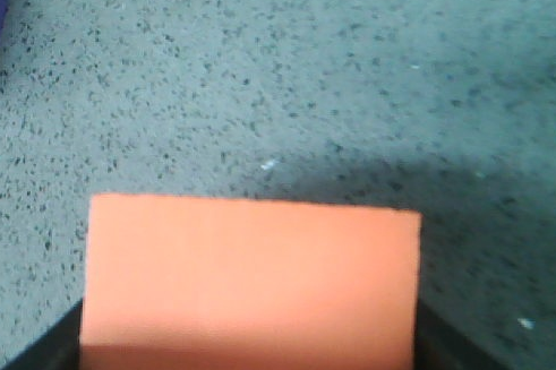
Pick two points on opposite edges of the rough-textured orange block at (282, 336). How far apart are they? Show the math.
Real span ≈ 5.0 cm
Edge pixels: (83, 327), (411, 342)
Apparent span = √((411 - 83)² + (342 - 327)²) = 328 px
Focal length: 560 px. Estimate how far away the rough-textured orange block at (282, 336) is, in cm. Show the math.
Depth = focal length × real span / apparent span = 560 × 5.0 / 328 = 8.5 cm
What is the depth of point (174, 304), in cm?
8.5
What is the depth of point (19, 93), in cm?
23.6
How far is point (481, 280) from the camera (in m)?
0.168
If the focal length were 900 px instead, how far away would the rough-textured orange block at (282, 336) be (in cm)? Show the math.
Depth = focal length × real span / apparent span = 900 × 5.0 / 328 = 13.7 cm
